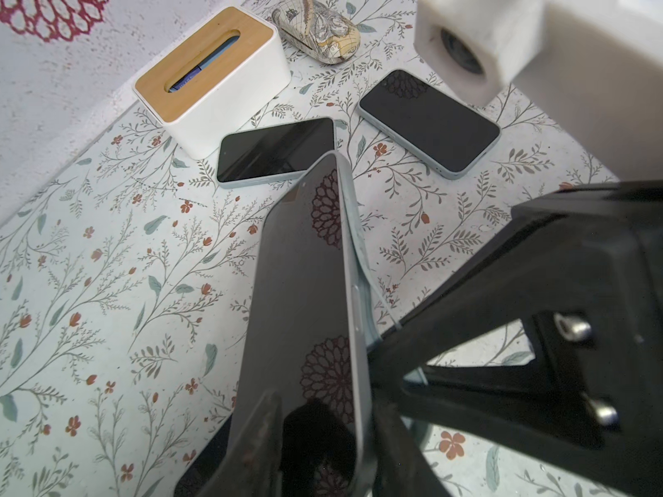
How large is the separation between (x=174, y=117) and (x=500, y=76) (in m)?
0.349

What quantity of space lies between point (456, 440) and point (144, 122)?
529mm

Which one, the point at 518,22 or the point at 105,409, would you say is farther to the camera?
the point at 105,409

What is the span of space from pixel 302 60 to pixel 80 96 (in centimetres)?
34.4

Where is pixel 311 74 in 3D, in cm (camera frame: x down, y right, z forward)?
(-22.8, -2.9, 38.7)

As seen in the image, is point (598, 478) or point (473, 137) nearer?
point (598, 478)

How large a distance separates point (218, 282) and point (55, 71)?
394mm

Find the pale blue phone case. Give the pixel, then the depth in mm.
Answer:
(356, 241), 113 mm

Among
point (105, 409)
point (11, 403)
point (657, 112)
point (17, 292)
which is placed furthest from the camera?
point (17, 292)

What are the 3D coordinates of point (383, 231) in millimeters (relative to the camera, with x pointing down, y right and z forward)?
(-16, 51, 276)

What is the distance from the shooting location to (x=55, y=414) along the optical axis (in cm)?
27.9

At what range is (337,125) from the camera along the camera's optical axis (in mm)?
341

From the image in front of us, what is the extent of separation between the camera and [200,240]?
0.318 m

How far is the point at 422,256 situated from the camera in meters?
0.261

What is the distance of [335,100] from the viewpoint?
358 mm

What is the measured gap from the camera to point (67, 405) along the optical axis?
0.918 ft

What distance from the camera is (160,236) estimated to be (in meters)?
0.331

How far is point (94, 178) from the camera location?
391 mm
